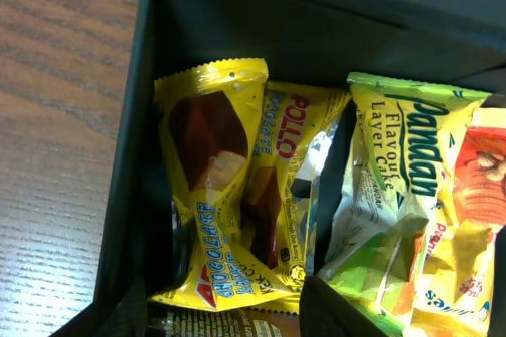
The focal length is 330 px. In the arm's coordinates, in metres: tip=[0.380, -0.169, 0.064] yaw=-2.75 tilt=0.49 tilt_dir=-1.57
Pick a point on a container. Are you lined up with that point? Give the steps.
Container: pixel (460, 41)
Spot straight below the gripper: (205, 268)
Error right in the picture ≈ 0.074 m
Error up in the picture ≈ 0.077 m
Picture right, in the arm's axes = (cos(yaw), sin(yaw)) = (cos(-2.75), sin(-2.75)) = (-0.924, -0.382)
Picture up, in the arm's axes = (-sin(yaw), cos(yaw)) = (0.382, -0.924)
Move = error right × picture right + error up × picture up = 0.074 × (-0.924, -0.382) + 0.077 × (0.382, -0.924) = (-0.039, -0.099) m
Target = tip + move = (0.380, -0.169) + (-0.039, -0.099) = (0.341, -0.268) m
Length of the move = √((-0.039)² + (-0.099)²) = 0.106 m
Lined up (within 0.02 m)? 0.106 ≥ 0.02, so no
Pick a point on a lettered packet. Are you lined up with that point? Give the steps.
Lettered packet: pixel (413, 114)
Spot straight below the gripper: (205, 268)
Error right in the picture ≈ 0.084 m
Error up in the picture ≈ 0.059 m
Picture right, in the arm's axes = (cos(yaw), sin(yaw)) = (cos(-2.75), sin(-2.75)) = (-0.924, -0.382)
Picture up, in the arm's axes = (-sin(yaw), cos(yaw)) = (0.382, -0.924)
Move = error right × picture right + error up × picture up = 0.084 × (-0.924, -0.382) + 0.059 × (0.382, -0.924) = (-0.055, -0.087) m
Target = tip + move = (0.380, -0.169) + (-0.055, -0.087) = (0.325, -0.256) m
Length of the move = √((-0.055)² + (-0.087)²) = 0.103 m
Lined up (within 0.02 m)? 0.103 ≥ 0.02, so no
